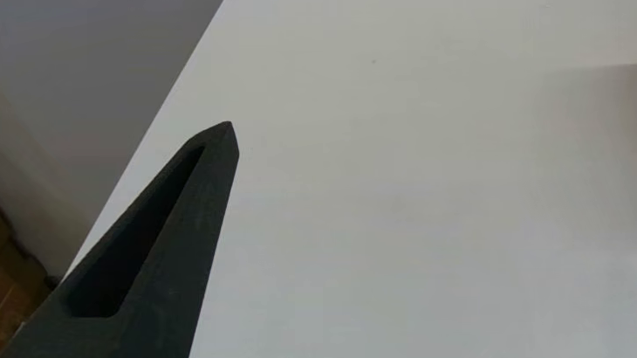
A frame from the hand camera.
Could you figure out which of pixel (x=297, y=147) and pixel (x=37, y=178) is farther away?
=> pixel (x=37, y=178)
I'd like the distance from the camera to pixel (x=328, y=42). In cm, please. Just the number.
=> 57.1
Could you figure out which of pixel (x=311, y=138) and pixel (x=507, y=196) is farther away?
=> pixel (x=311, y=138)
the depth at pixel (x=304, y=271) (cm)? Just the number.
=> 36.4
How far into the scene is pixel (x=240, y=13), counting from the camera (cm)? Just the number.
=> 65.3
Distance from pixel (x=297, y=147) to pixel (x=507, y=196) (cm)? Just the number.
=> 17.1
